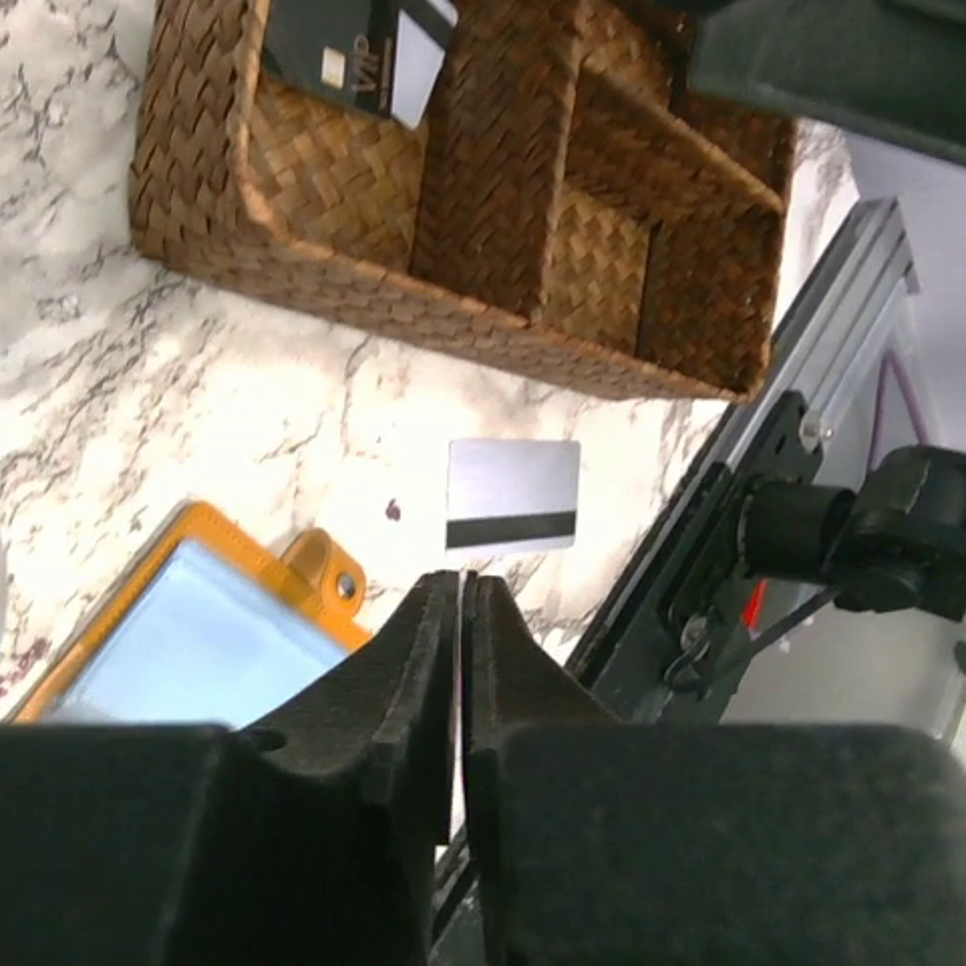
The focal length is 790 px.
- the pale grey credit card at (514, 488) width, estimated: 2.1 inches
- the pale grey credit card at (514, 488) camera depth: 14.8 inches
